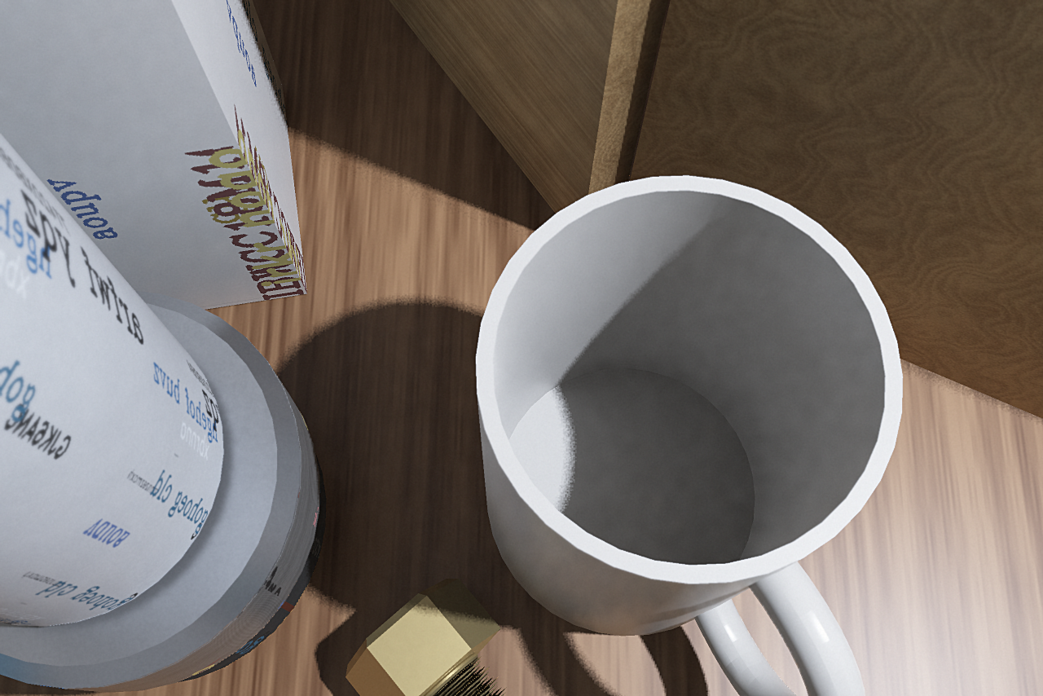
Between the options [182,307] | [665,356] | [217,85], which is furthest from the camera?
[665,356]

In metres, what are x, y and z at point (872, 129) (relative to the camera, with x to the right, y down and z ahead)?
(0.072, -0.045, 0.228)

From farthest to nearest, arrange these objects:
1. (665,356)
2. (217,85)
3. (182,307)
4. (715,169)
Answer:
(665,356) → (715,169) → (182,307) → (217,85)

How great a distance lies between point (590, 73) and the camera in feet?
0.804

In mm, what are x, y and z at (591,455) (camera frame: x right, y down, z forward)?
(19, 29, 301)

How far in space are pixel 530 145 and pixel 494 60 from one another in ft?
0.086

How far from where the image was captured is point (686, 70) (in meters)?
0.237

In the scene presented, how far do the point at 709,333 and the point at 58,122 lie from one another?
0.494 feet

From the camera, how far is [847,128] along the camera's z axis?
0.231 m

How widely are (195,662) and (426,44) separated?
19.5 cm

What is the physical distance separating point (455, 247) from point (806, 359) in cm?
12.3

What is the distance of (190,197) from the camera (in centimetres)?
25.5

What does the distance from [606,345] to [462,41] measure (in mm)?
95

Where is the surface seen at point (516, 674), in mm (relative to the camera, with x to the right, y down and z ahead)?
(-1, 84, 287)

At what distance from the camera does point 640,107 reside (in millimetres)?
264

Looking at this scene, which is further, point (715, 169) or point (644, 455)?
point (644, 455)

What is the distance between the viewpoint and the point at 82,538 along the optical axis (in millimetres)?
178

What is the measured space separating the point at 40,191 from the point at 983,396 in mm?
256

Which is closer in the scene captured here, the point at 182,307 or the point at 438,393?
the point at 182,307

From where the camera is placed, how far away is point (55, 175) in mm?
236

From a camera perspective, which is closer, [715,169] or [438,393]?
[715,169]

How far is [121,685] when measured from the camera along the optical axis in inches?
8.97

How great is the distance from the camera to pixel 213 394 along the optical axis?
237 mm
